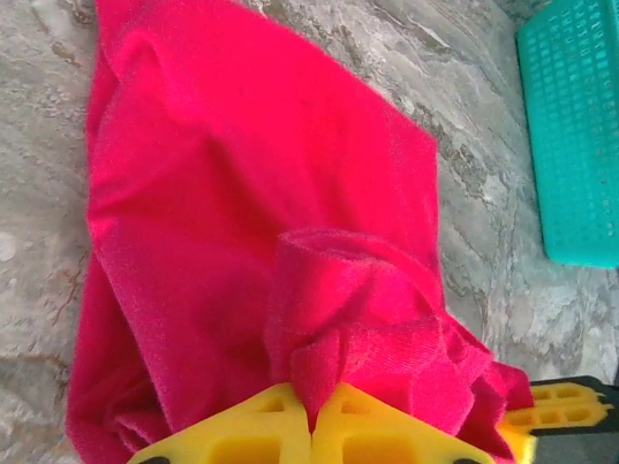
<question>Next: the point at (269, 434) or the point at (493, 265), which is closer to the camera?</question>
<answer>point at (269, 434)</answer>
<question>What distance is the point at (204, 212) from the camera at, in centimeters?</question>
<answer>18.8</answer>
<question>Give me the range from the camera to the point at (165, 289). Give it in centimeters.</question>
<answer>15.9</answer>
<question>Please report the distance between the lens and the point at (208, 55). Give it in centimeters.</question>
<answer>21.2</answer>
